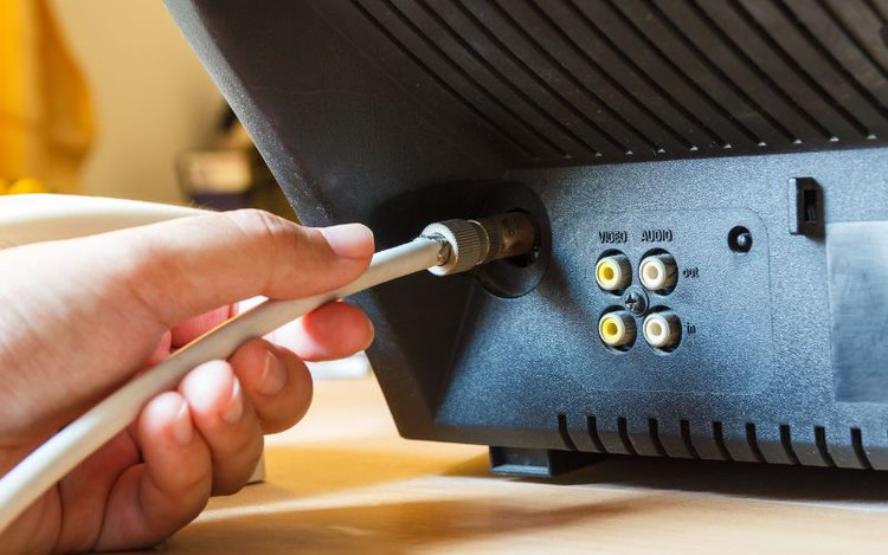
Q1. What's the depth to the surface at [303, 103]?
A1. Looks like 0.467 metres.

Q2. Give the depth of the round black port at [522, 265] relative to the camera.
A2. Roughly 0.474 metres from the viewpoint.

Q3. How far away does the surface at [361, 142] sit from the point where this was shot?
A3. Close to 0.473 metres.

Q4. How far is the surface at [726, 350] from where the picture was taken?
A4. Roughly 0.440 metres from the viewpoint.

